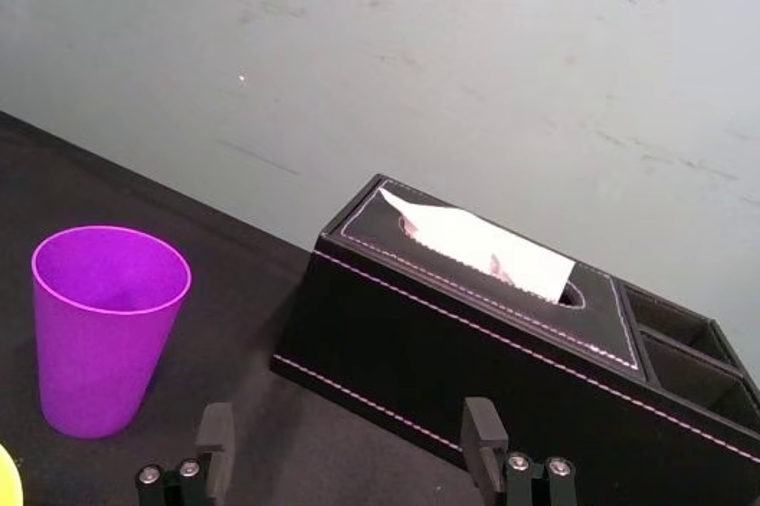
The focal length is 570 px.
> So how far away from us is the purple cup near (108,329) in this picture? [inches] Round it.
8in
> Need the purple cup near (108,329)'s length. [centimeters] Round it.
9cm
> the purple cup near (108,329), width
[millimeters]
55mm
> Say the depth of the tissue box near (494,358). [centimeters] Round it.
28cm
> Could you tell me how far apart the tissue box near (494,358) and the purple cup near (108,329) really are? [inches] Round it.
7in
